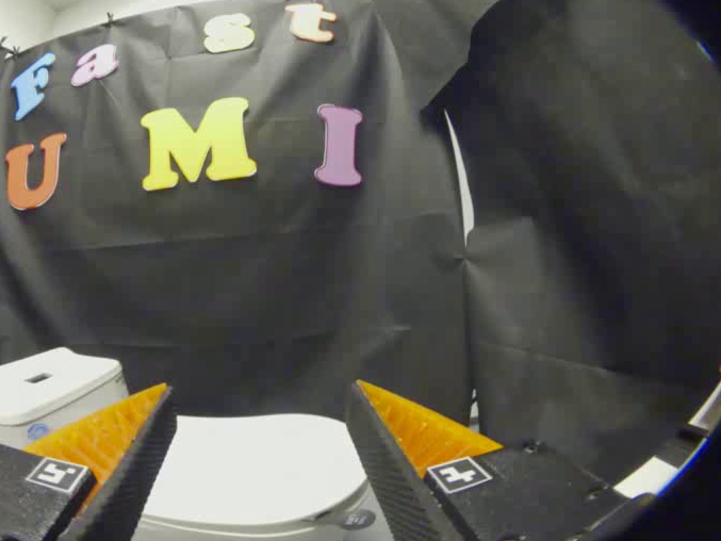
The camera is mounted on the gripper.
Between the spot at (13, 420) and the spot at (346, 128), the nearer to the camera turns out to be the spot at (13, 420).
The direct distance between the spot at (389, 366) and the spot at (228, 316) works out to 58.7cm.
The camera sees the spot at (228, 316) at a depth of 106.1cm.
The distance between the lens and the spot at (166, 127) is 92.5cm.
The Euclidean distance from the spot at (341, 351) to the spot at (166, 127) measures 107.7cm.
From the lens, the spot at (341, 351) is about 115.9cm away.
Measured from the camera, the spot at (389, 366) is 115.9cm away.
